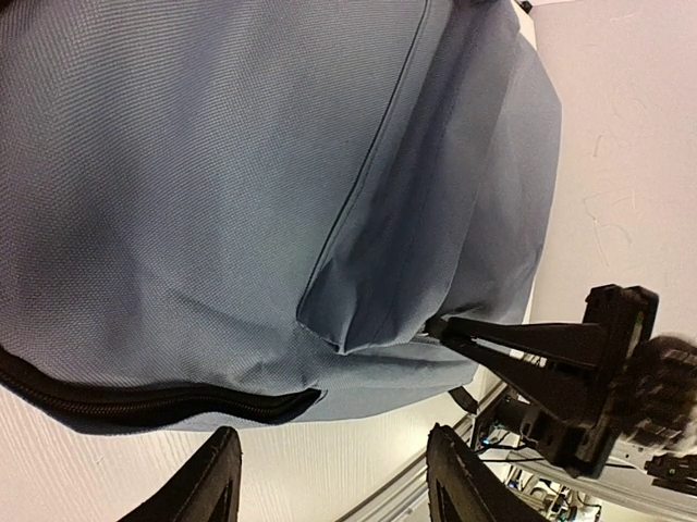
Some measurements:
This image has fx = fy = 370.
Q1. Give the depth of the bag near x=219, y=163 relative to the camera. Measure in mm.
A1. Looks like 123mm.

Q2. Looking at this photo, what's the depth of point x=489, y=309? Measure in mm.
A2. I'd estimate 222mm.

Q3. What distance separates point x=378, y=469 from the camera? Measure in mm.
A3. That's 394mm.

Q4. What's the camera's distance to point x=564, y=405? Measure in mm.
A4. The depth is 144mm.

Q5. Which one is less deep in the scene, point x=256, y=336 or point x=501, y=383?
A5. Point x=256, y=336, by the look of it.

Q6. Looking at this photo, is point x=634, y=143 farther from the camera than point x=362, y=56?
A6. Yes.

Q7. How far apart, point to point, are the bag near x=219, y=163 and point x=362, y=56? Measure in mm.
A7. The distance is about 81mm.

